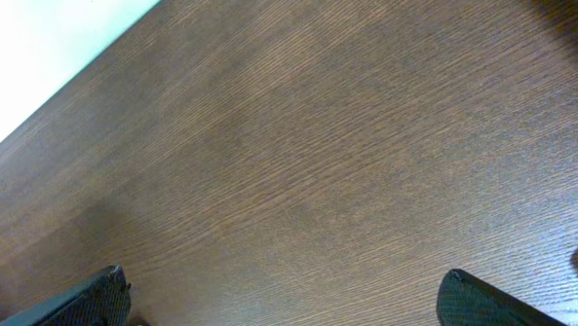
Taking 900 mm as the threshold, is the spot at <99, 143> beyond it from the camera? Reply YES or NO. NO.
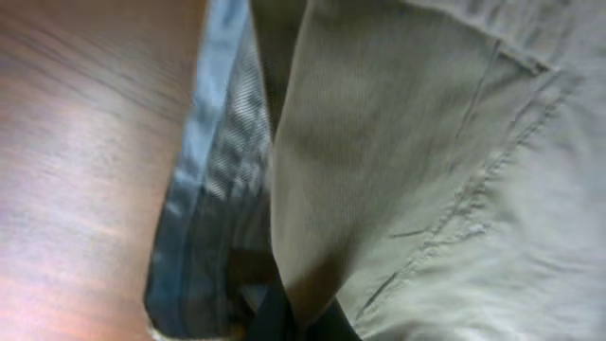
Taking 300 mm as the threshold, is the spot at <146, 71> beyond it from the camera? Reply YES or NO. NO.
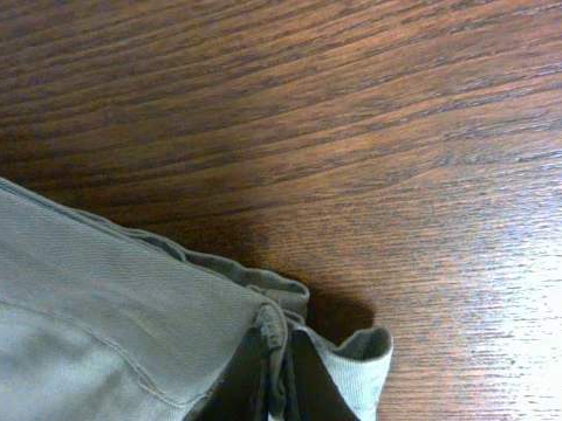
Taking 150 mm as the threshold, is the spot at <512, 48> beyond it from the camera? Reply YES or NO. NO.
